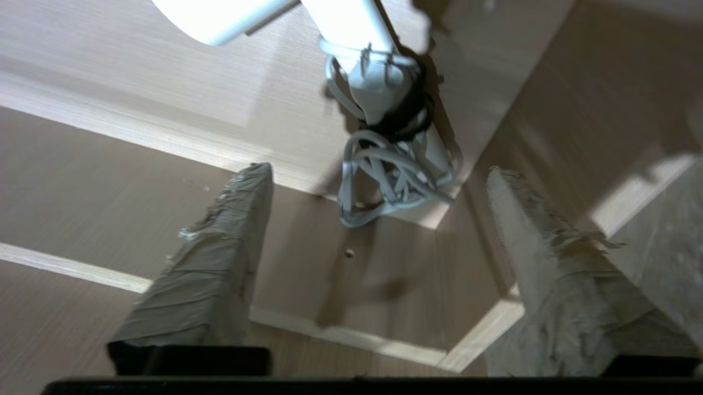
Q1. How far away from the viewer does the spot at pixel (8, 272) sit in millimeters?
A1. Approximately 229 millimetres.

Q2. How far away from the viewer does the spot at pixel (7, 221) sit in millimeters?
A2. Approximately 236 millimetres.

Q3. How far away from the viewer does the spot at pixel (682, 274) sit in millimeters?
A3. Approximately 192 millimetres.

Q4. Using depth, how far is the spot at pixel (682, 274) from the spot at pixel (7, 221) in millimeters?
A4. Approximately 424 millimetres.

